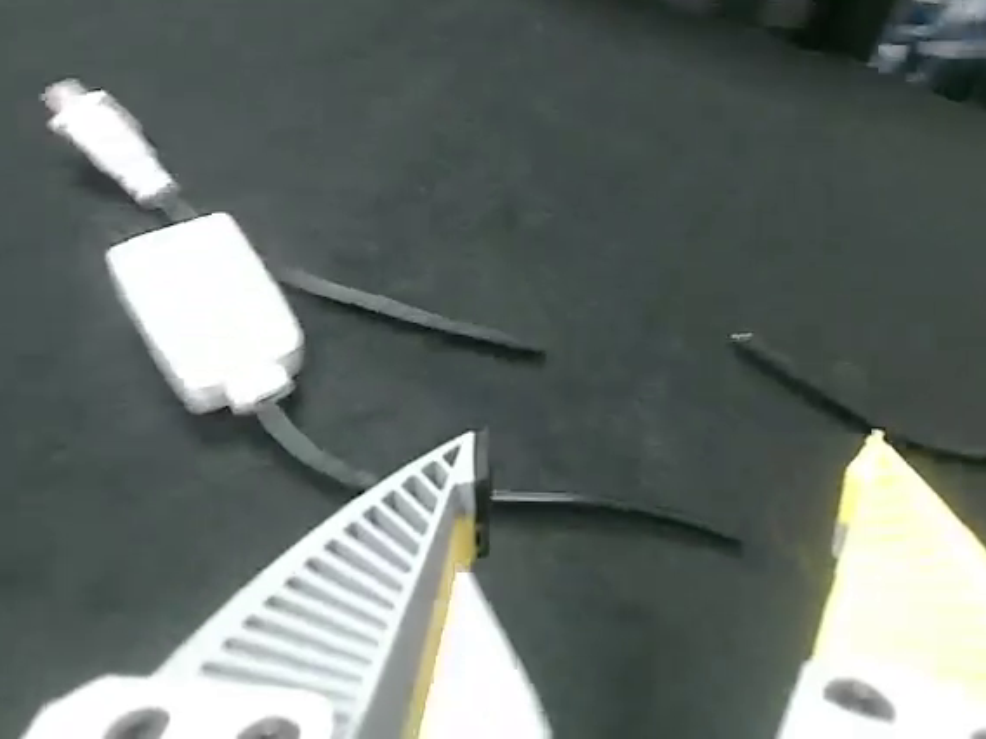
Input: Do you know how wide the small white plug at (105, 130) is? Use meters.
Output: 0.019 m
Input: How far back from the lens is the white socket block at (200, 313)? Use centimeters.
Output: 19.7 cm
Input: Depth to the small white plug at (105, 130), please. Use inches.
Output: 9.3 in
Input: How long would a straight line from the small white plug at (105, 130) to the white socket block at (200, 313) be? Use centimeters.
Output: 8.2 cm
